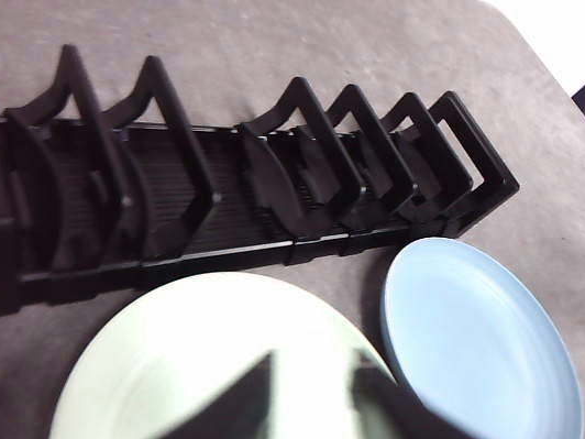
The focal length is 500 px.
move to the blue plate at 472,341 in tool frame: right: 5.3 inches, down: 5.4 inches and forward: 10.2 inches
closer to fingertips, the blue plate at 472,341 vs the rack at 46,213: rack
